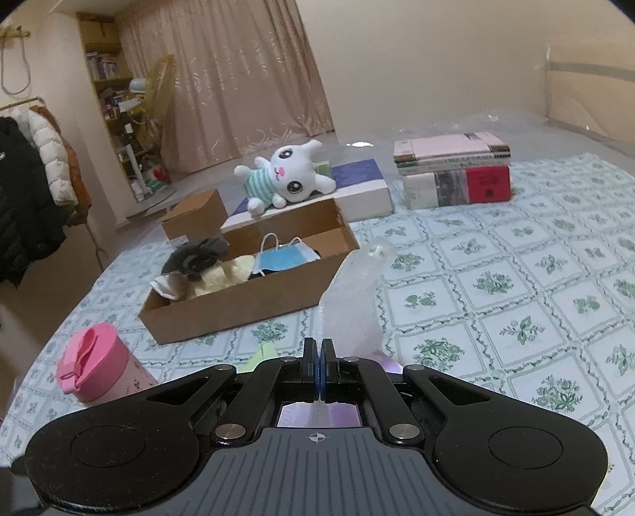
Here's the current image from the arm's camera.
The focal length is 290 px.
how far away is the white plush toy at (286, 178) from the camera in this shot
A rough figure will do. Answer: ~22 in
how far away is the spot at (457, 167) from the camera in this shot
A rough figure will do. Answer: ~19 in
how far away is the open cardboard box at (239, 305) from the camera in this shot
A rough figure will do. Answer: ~15 in
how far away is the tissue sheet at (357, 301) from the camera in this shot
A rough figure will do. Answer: ~6 in
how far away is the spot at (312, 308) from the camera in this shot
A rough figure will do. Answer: ~16 in
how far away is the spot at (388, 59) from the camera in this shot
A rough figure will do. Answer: ~42 in
